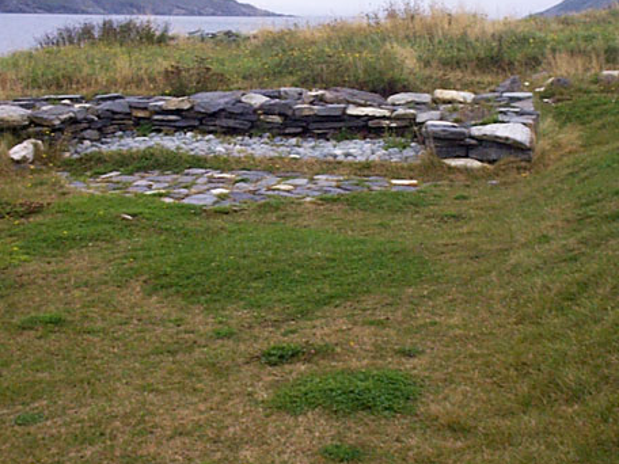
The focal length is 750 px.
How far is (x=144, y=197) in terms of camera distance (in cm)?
731

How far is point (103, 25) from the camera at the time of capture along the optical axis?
670 inches

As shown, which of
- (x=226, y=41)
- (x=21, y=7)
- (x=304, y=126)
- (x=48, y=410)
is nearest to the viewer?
(x=48, y=410)

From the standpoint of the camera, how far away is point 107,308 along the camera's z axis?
170 inches

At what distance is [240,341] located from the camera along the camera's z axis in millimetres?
4137

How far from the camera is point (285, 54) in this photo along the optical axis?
14.6 m

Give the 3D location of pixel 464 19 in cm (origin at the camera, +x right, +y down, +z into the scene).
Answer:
(330, -451, 1600)

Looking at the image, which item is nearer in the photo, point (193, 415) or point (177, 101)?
point (193, 415)

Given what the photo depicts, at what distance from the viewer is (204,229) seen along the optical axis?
628cm

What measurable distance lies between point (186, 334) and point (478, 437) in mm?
1835

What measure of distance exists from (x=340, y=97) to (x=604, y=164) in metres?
5.65

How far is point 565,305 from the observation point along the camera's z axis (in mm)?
3776

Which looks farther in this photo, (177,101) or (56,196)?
(177,101)

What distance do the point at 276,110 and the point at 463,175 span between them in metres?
3.14

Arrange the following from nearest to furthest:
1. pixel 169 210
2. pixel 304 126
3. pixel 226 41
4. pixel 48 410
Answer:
pixel 48 410 < pixel 169 210 < pixel 304 126 < pixel 226 41

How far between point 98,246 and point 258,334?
197 centimetres

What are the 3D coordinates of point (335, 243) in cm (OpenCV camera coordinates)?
(21, 9, 592)

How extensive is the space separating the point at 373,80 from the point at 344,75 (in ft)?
1.95

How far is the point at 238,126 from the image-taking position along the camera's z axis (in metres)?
10.6

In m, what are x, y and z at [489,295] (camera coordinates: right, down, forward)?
(1.08, 0.38, 4.57)

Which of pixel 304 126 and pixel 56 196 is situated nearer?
pixel 56 196

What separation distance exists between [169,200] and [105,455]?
4739 mm

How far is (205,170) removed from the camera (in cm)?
872
